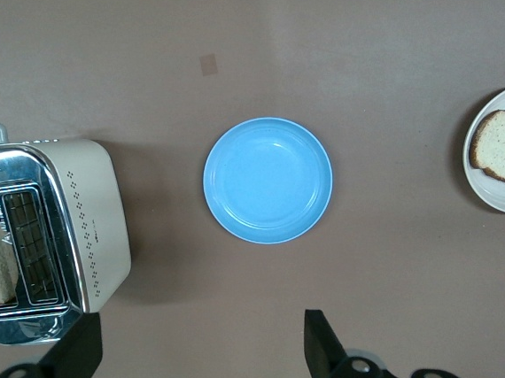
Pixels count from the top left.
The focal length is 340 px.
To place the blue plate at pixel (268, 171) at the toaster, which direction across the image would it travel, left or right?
Left
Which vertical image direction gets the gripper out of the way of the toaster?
Down
